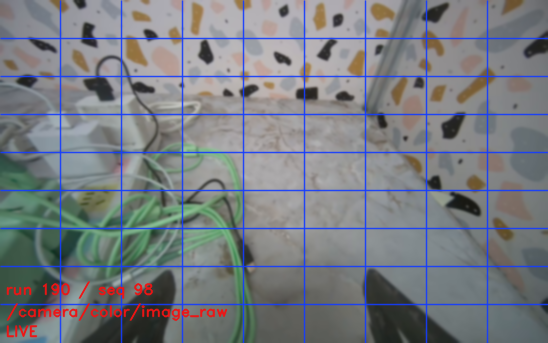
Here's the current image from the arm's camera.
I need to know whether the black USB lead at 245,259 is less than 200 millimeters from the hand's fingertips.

Yes

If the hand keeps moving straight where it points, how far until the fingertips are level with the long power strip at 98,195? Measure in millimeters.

98

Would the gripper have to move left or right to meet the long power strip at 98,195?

left

